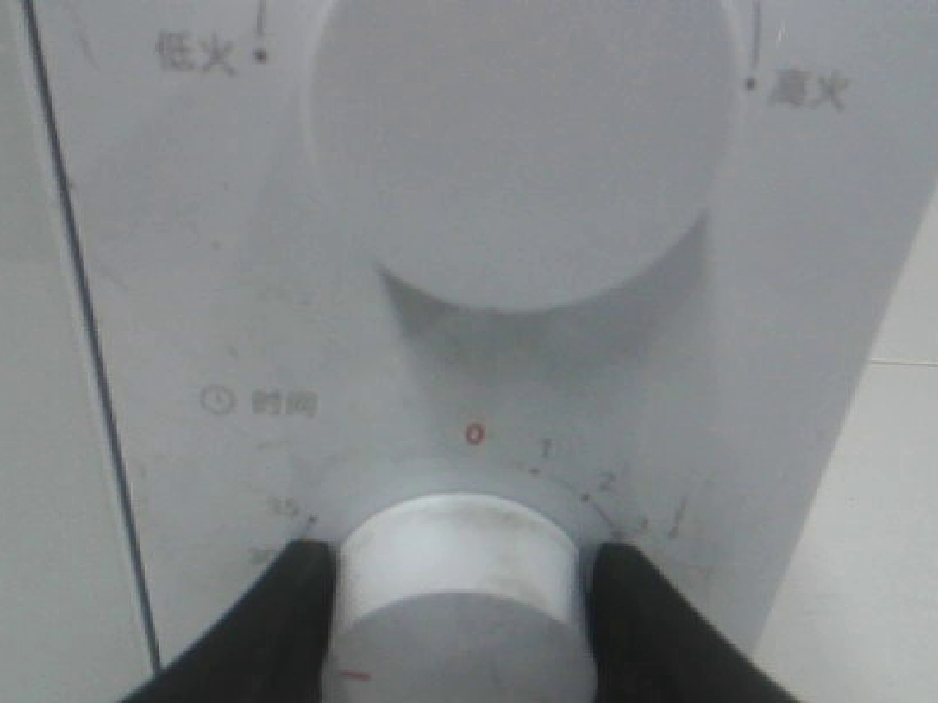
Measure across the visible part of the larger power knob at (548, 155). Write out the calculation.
Real size ~ 3.4 cm
Edge pixels: (316, 155), (721, 155)
Size in pixels = 721 - 316 = 405 px
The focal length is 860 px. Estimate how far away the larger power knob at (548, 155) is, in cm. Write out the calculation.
Distance = focal length * real size / size in pixels = 860 * 3.4 / 405 = 7.2 cm
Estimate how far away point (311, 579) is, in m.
0.102
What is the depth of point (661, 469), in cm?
11.3
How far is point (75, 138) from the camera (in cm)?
9.0
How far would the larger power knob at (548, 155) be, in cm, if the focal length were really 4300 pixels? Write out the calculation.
Distance = focal length * real size / size in pixels = 4300 * 3.4 / 405 = 36.1 cm
